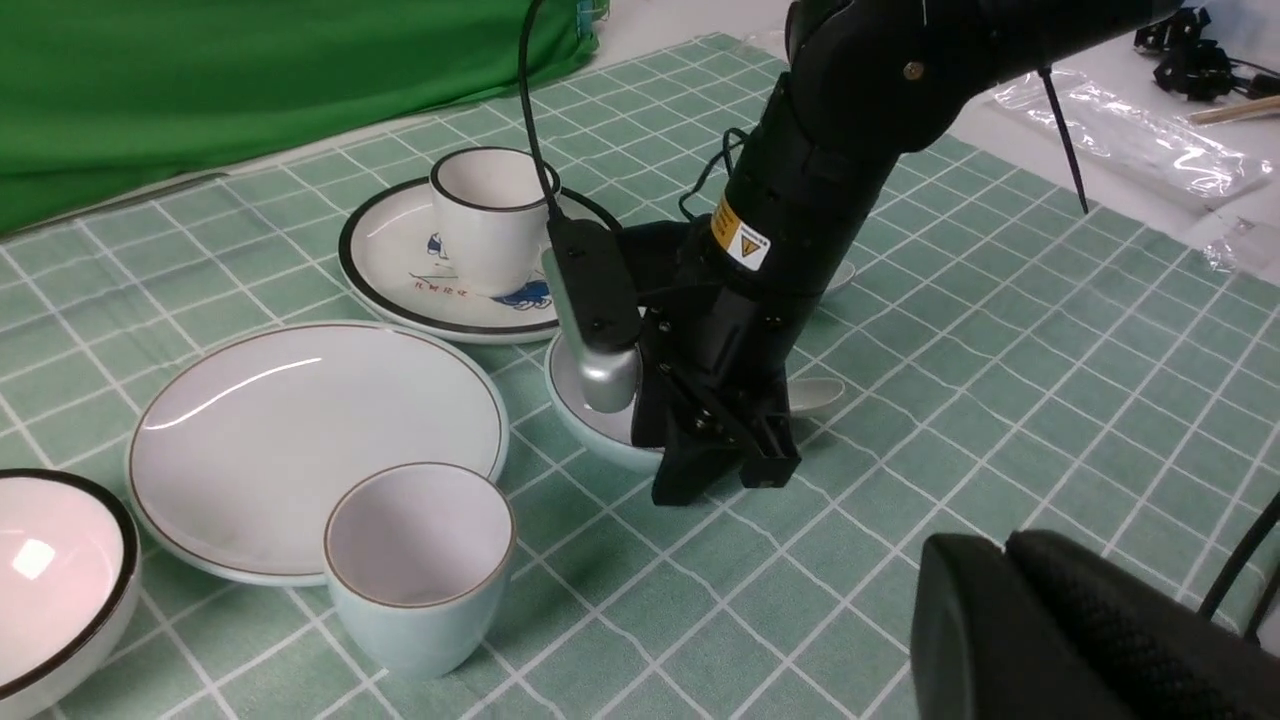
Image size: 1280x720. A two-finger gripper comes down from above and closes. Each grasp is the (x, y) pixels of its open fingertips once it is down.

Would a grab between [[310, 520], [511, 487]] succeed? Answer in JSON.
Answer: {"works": false, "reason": "slips"}

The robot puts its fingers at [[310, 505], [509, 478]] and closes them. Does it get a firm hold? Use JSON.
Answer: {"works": false, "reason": "slips"}

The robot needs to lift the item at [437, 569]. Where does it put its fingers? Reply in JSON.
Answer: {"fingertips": [[315, 617], [522, 543]]}

